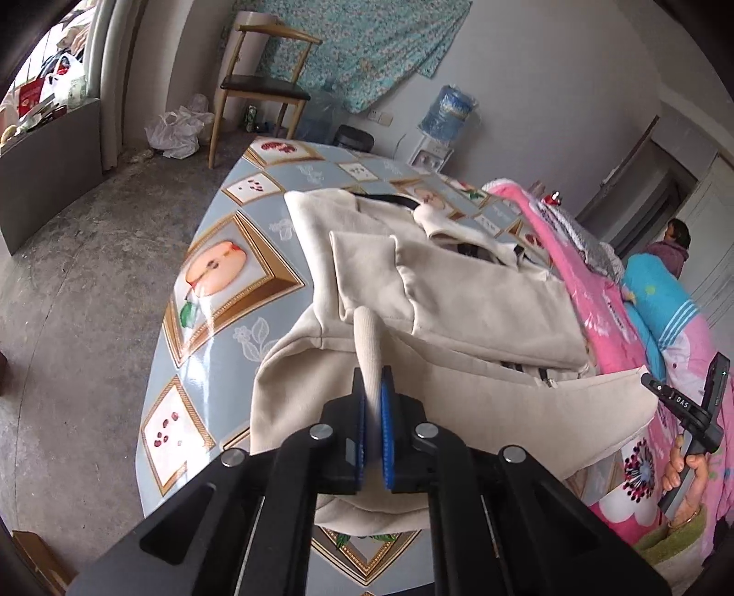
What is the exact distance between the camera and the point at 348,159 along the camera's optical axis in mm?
480

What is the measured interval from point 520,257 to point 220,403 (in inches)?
19.78

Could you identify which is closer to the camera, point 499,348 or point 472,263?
point 499,348

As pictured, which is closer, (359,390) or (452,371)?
(359,390)

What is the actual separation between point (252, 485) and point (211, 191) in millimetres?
1212

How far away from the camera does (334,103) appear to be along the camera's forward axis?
1.357m

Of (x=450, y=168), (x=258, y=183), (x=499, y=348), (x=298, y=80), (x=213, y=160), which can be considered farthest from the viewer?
(x=450, y=168)

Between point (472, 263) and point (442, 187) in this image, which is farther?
point (442, 187)

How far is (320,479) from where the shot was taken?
0.067 m

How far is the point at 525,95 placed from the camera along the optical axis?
139.0cm

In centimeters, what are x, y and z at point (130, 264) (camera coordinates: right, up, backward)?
(-72.9, 13.6, -63.7)

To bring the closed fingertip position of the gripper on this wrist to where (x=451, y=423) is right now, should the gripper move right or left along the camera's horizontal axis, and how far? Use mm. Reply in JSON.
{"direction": "right", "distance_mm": 48}

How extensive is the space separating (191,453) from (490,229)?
2.015 ft

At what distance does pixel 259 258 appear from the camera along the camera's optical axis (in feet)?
0.823

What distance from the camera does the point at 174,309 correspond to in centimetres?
21.8

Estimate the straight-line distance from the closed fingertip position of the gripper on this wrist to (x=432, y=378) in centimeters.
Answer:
4.9

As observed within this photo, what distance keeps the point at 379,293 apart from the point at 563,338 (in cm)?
30.9

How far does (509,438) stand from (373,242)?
0.221m

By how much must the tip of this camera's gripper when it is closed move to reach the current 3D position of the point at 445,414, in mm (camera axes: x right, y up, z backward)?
(45, -25, -18)

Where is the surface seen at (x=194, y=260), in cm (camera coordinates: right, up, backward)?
(-17.6, 4.9, -24.6)

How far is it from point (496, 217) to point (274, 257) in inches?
21.19

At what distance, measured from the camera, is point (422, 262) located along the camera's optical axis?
322 mm

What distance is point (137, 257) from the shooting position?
0.661 metres

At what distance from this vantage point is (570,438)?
0.166m

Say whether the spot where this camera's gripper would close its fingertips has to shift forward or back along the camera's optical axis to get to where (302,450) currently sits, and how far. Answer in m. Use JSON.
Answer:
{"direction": "back", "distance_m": 0.059}

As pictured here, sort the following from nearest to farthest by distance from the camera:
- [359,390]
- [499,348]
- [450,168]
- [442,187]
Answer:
[359,390] → [499,348] → [442,187] → [450,168]

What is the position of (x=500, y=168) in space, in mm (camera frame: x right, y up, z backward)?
(1097, 1161, -1931)
